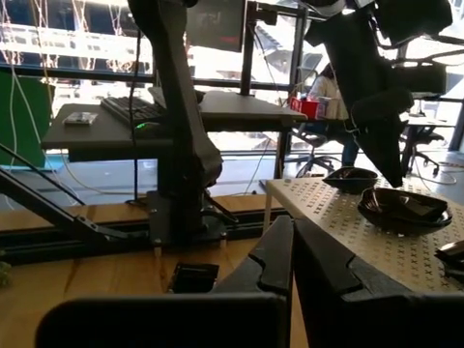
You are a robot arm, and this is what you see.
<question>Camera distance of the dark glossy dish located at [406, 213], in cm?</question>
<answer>Roughly 31.7 centimeters.</answer>
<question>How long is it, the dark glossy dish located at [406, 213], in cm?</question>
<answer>Roughly 8.9 centimeters.</answer>
